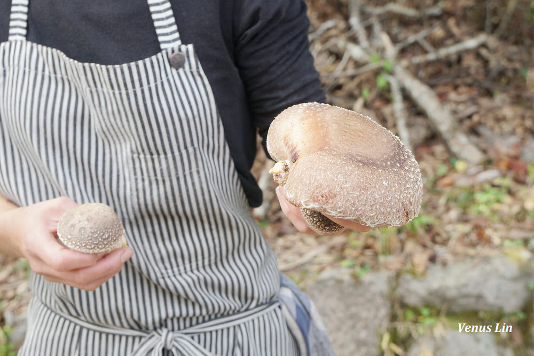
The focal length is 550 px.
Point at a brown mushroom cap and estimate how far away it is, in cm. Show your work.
Pixel: (344, 165)
Edges: (269, 128), (419, 204)
Size in the image = sqrt((419 - 269)**2 + (204 - 128)**2) = 168 px
True size ~ 17.3 cm
Distance = focal length * true size / size in the image = 550 * 17.3 / 168 = 56.6 cm
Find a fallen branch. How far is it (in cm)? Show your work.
Pixel: (439, 116)
Edges: (396, 65), (477, 163)
Size in the image = sqrt((477 - 396)**2 + (163 - 65)**2) = 127 px
True size ~ 38.2 cm
Distance = focal length * true size / size in the image = 550 * 38.2 / 127 = 165.4 cm
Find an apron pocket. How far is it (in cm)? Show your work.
Pixel: (165, 183)
Edges: (132, 204), (199, 161)
Size in the image = sqrt((199 - 132)**2 + (204 - 161)**2) = 80 px
True size ~ 9.9 cm
Distance = focal length * true size / size in the image = 550 * 9.9 / 80 = 68.1 cm
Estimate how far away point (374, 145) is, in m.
0.575
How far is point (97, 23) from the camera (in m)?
0.657
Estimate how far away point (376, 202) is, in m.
0.550
